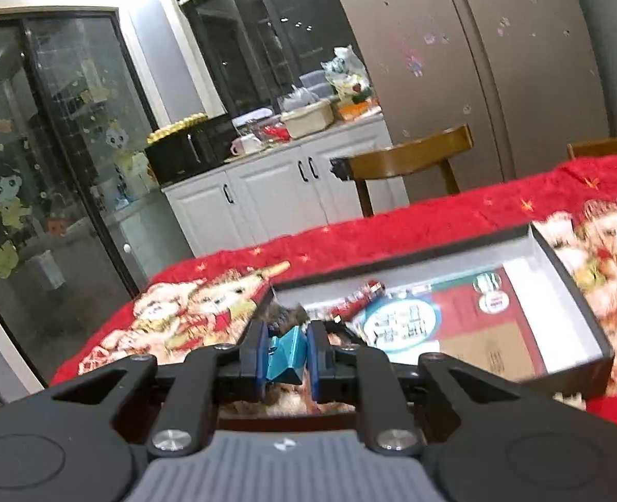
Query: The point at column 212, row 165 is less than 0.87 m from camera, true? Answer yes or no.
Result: no
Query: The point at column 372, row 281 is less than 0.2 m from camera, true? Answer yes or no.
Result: no
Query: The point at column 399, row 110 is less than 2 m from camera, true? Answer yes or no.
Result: yes
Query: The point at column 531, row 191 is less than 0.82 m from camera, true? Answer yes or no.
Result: yes
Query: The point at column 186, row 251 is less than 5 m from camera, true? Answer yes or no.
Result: yes
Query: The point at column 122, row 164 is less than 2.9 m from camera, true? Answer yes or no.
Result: yes
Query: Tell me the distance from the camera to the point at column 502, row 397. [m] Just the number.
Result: 0.07
